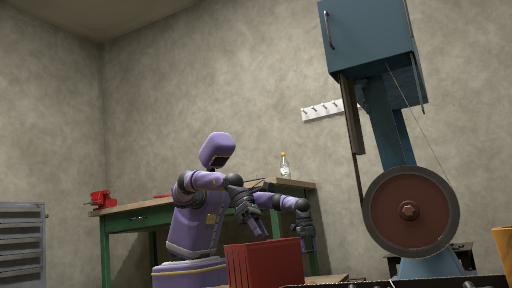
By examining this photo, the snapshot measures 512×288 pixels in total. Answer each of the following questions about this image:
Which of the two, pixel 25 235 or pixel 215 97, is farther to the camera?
pixel 215 97

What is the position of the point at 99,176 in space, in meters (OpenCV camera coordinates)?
(-1.415, 0.294, 3.853)

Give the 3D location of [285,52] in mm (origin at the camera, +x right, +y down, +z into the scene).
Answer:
(222, -689, 3210)

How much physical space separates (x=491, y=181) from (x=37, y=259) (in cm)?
279.1

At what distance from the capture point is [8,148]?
10.321 ft

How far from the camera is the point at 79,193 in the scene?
11.886 feet

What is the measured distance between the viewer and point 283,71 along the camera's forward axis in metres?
3.196

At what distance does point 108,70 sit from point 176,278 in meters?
2.925

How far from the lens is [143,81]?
3853mm

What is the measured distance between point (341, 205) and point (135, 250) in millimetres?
1848

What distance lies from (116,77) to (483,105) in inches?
121.35

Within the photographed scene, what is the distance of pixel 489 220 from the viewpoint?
244.2 cm

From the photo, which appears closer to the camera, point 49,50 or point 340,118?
point 340,118

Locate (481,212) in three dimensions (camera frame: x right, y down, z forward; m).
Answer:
(1.305, 0.396, 2.466)

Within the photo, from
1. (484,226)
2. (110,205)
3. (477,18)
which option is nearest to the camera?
(484,226)

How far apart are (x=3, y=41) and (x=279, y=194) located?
264.1cm

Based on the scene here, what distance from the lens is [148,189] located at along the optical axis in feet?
11.996

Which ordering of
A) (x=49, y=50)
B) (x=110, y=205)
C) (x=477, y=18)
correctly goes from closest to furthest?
1. (x=477, y=18)
2. (x=110, y=205)
3. (x=49, y=50)

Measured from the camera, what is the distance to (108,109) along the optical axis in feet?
13.173

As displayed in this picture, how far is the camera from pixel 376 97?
1.200 m

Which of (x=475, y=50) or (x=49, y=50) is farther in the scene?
(x=49, y=50)

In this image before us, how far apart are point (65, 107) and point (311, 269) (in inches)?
97.20

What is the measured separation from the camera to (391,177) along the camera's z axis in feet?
3.465
